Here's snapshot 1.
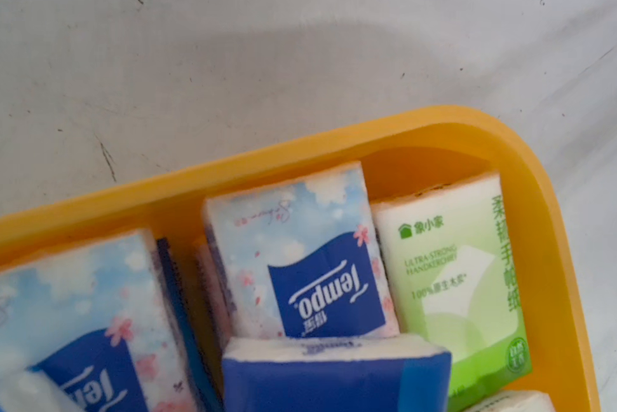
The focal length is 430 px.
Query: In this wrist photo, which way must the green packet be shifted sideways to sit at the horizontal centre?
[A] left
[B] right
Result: A
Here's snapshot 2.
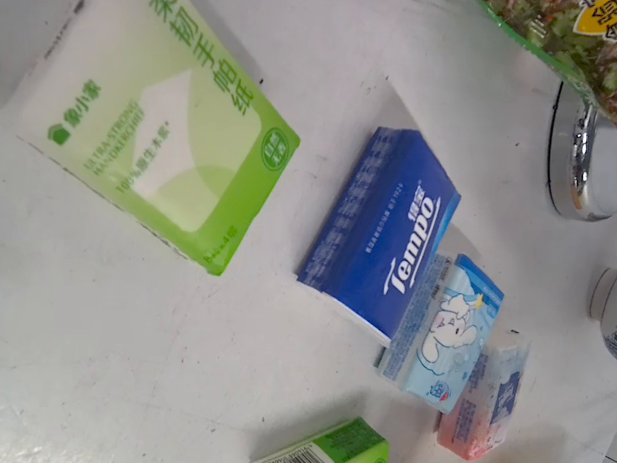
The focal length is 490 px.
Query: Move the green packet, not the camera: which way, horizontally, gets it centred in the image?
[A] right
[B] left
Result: A
